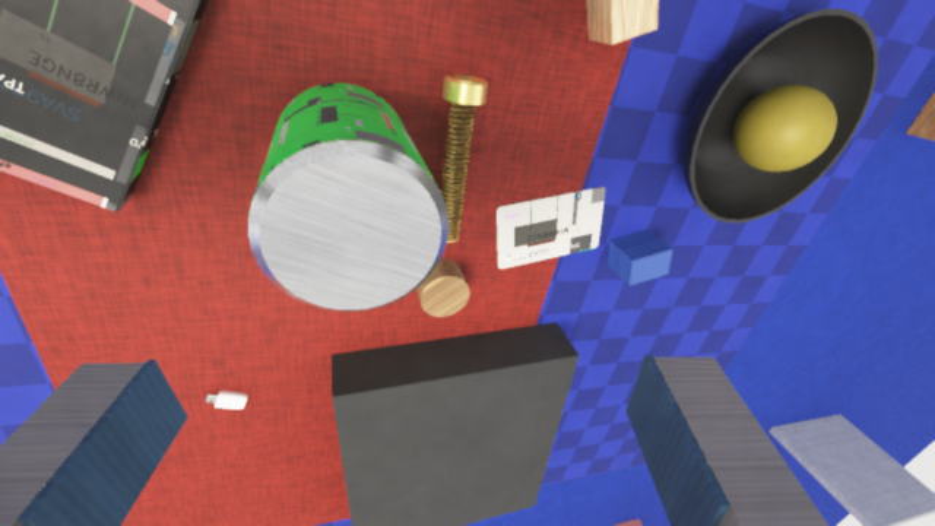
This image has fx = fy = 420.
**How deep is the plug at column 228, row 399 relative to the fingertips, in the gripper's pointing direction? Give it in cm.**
14.2

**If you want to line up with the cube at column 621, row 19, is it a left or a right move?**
right

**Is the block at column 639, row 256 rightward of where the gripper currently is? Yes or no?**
yes

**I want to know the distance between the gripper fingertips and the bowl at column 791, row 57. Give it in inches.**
13.7

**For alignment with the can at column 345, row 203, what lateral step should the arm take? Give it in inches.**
1.1 to the left

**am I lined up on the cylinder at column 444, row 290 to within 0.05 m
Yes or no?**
no

